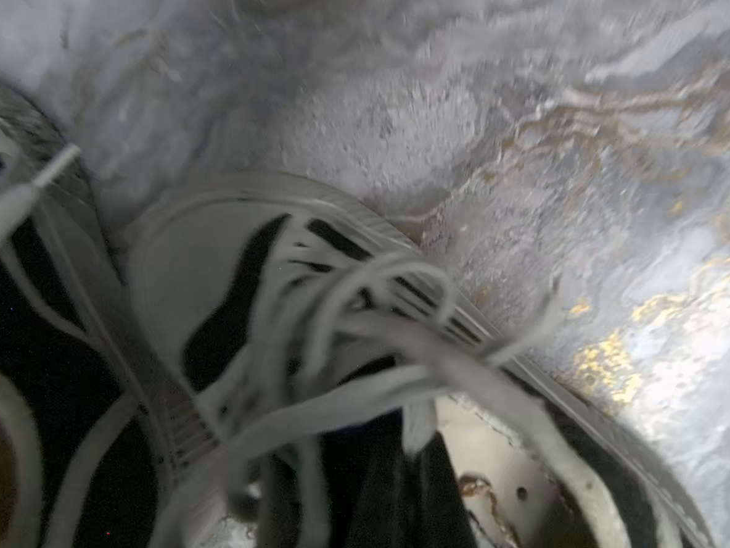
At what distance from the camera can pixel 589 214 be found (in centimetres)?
14.7

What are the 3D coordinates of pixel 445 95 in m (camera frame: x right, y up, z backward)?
(0.033, 0.068, -0.158)

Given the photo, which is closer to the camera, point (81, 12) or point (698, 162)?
point (698, 162)

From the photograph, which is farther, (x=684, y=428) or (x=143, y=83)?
(x=143, y=83)

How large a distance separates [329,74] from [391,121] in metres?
0.03

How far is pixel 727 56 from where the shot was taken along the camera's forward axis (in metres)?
0.12

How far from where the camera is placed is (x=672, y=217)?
137mm

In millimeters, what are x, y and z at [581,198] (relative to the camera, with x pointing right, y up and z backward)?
(83, 27, -147)

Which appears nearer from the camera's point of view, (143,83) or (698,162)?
(698,162)

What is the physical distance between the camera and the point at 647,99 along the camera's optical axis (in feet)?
0.44

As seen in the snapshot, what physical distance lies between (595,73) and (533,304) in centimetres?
8.6

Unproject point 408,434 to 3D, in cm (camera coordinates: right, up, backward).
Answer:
(1.0, -3.1, -9.1)

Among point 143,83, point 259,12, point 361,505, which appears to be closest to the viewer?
point 361,505

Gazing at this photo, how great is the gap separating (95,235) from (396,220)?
0.14m

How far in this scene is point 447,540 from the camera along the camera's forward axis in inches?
2.64

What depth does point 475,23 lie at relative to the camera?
0.15m

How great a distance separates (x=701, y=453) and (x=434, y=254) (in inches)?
4.71

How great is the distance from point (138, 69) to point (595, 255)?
0.720 ft

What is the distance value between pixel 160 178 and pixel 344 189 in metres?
0.09

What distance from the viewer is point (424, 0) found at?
0.510 ft

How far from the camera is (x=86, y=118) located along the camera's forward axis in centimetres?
21.5

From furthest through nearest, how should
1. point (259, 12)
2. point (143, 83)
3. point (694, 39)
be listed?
point (143, 83)
point (259, 12)
point (694, 39)

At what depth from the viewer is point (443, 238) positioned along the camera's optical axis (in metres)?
0.17
